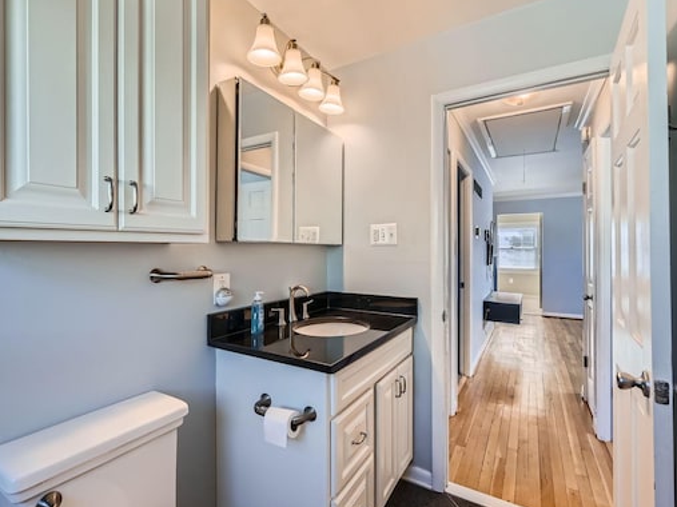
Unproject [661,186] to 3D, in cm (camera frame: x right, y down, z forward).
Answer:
(78, -16, 92)

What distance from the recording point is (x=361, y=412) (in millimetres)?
1384

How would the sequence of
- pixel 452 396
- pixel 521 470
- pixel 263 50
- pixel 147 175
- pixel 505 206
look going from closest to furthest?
pixel 147 175 < pixel 263 50 < pixel 521 470 < pixel 452 396 < pixel 505 206

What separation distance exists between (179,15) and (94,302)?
0.92 meters

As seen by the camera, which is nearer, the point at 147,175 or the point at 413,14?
the point at 147,175

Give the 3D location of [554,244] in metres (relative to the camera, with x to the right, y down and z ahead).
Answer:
(4.08, -0.17, 7.05)

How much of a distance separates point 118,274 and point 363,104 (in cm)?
165

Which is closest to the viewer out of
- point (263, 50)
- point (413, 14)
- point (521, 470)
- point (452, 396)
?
point (263, 50)

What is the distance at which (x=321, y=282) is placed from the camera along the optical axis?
2154mm

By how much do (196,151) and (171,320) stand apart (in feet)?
2.03

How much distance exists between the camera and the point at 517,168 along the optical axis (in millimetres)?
5059

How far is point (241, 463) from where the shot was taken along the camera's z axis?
4.41ft

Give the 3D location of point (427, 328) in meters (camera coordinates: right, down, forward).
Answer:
(0.47, 0.41, 1.95)

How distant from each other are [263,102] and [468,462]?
2329 millimetres

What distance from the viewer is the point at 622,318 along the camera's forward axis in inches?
52.5

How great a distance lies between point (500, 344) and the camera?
4886 millimetres

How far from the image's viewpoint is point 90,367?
0.99 metres

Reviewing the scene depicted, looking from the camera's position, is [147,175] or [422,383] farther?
[422,383]

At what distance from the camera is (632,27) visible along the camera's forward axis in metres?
1.14

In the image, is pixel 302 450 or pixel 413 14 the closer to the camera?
pixel 302 450

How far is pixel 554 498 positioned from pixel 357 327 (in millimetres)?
1330

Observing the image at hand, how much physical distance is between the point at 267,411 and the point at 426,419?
1.10m

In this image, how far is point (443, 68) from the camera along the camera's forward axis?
1891 millimetres
